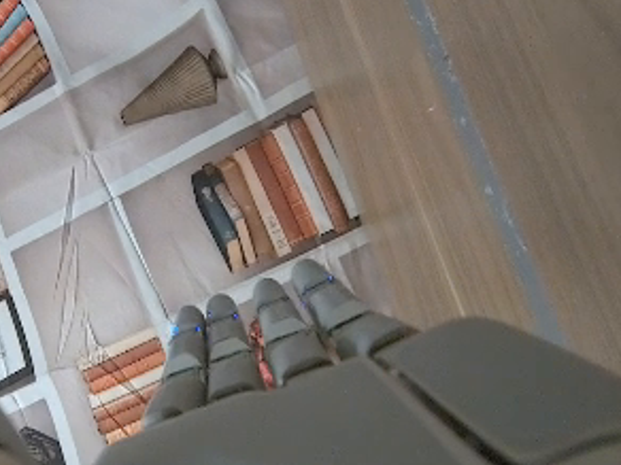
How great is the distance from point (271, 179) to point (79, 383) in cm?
31.0

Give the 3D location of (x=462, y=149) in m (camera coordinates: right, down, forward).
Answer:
(0.080, -0.041, 0.312)

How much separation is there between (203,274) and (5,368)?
10.42 inches

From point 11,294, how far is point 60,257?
7.6 cm

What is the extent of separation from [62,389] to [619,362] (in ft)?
1.597

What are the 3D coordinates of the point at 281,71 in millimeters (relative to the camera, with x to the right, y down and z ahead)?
(-39, -170, 579)

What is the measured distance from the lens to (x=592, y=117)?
216 millimetres

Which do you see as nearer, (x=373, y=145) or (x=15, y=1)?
(x=373, y=145)

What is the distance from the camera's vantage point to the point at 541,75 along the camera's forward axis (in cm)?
23.4

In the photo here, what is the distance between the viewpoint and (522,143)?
0.850ft

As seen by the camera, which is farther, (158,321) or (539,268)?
(158,321)

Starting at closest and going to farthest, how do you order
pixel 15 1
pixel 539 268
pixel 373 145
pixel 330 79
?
pixel 539 268, pixel 373 145, pixel 330 79, pixel 15 1

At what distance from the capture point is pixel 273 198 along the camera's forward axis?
0.551 meters

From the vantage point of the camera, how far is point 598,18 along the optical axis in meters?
0.201

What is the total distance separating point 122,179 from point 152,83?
0.381ft

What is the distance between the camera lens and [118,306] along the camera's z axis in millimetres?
511

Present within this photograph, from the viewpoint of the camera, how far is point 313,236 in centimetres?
54.7

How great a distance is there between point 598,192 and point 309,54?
0.378m

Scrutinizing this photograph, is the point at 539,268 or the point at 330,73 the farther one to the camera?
the point at 330,73

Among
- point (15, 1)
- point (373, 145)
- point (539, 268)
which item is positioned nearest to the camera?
point (539, 268)

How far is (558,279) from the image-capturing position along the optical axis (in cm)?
26.5

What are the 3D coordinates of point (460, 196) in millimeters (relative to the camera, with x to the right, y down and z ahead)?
(84, -18, 331)

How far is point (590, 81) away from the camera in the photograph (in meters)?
0.212
